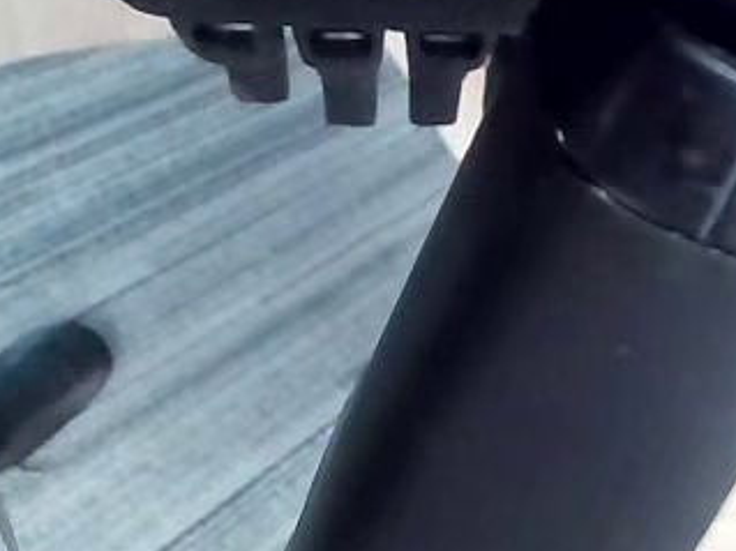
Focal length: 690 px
Guess how far the point at [213, 476] is from the lens. 57.7 cm.
The point at [448, 367] or the point at [128, 118]: which one is farther away from the camera? The point at [128, 118].
camera to the point at [266, 42] distance pls 12.2 cm.
Looking at this photo, what's the depth of the point at [185, 404]? 57.8 cm.
How long would a straight line from the point at [213, 476] to the point at [10, 155] be? 29.5 cm.
I'd like the distance from the camera to the point at [264, 480]. 58.7 cm.
Distance of the point at [264, 480] relative to the point at [128, 118]? 31.9 cm.
What's the camera's distance to the point at [10, 155]? 56.7 cm.
